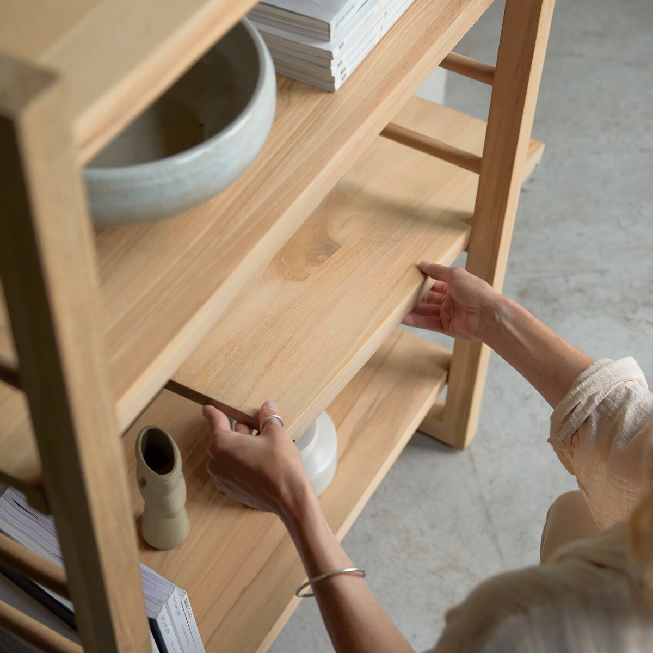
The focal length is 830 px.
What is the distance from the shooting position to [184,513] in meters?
1.17

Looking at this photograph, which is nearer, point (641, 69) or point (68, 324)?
point (68, 324)

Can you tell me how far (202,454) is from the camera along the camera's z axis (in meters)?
1.32

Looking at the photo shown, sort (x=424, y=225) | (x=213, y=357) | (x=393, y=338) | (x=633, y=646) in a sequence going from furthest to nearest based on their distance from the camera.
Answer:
(x=393, y=338) → (x=424, y=225) → (x=213, y=357) → (x=633, y=646)

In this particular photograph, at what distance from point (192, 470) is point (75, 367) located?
82 centimetres

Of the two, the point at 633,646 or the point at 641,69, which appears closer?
the point at 633,646

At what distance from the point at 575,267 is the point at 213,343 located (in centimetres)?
124

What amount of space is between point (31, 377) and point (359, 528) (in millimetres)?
1189

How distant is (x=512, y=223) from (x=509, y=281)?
2.31 ft

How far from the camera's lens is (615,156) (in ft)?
7.39

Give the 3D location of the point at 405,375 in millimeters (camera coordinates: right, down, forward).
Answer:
(150, 94, 1585)

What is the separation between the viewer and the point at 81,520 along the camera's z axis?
624 mm

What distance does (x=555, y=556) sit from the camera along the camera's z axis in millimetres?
793

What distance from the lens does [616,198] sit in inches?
85.0

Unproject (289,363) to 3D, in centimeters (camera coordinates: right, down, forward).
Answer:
(-5, 5, 104)

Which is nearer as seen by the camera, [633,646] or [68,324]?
[68,324]

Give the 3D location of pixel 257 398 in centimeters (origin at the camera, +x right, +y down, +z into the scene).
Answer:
(-8, 9, 102)

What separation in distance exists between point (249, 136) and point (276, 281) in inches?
19.2

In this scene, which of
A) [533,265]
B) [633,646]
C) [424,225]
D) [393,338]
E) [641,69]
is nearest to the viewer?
[633,646]

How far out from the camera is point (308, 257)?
1.17m

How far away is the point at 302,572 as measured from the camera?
128 centimetres

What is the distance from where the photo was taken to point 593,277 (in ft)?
6.60

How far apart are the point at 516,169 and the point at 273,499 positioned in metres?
0.61
